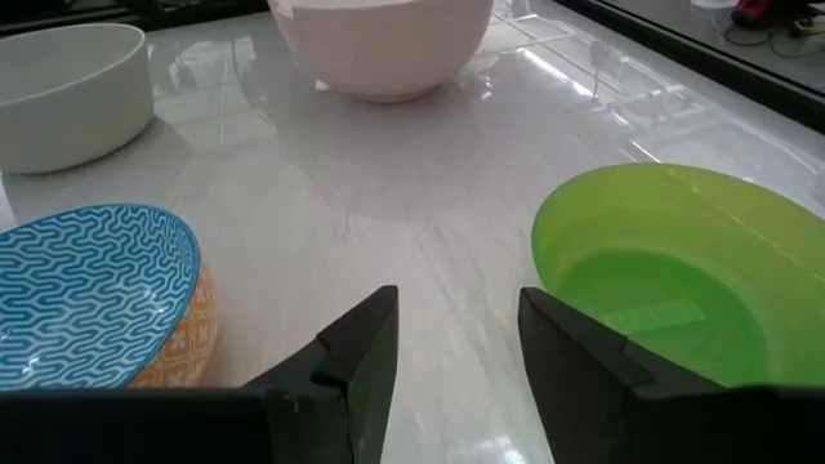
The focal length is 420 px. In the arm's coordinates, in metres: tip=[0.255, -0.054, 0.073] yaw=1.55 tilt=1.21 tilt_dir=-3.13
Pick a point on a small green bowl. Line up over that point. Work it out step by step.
Small green bowl: at (670, 277)
Where the gripper would land: (459, 439)
Error right in the image: about 0.113 m
Error up in the image: about 0.073 m
Image right, in the arm's axes = (cos(yaw), sin(yaw)) = (cos(1.55), sin(1.55)) = (0.021, 1.000)
Image up, in the arm's axes = (-sin(yaw), cos(yaw)) = (-1.000, 0.021)
Move = error right * image right + error up * image up = 0.113 * (0.021, 1.000) + 0.073 * (-1.000, 0.021) = (-0.071, 0.115) m
Goal = tip + move = (0.255, -0.054) + (-0.071, 0.115) = (0.184, 0.061) m
Length of the move = sqrt((-0.071)^2 + 0.115^2) = 0.135 m
Lined up to begin with (within 0.02 m)? 0.135 >= 0.02, so no
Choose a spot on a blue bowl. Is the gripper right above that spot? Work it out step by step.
Blue bowl: at (90, 290)
Where the gripper would land: (459, 439)
Error right in the image: about -0.174 m
Error up in the image: about 0.063 m
Image right, in the arm's axes = (cos(yaw), sin(yaw)) = (cos(1.55), sin(1.55)) = (0.021, 1.000)
Image up, in the arm's axes = (-sin(yaw), cos(yaw)) = (-1.000, 0.021)
Move = error right * image right + error up * image up = -0.174 * (0.021, 1.000) + 0.063 * (-1.000, 0.021) = (-0.067, -0.173) m
Goal = tip + move = (0.255, -0.054) + (-0.067, -0.173) = (0.188, -0.227) m
Length of the move = sqrt((-0.067)^2 + (-0.173)^2) = 0.186 m
Lined up (within 0.02 m)? 0.186 >= 0.02, so no
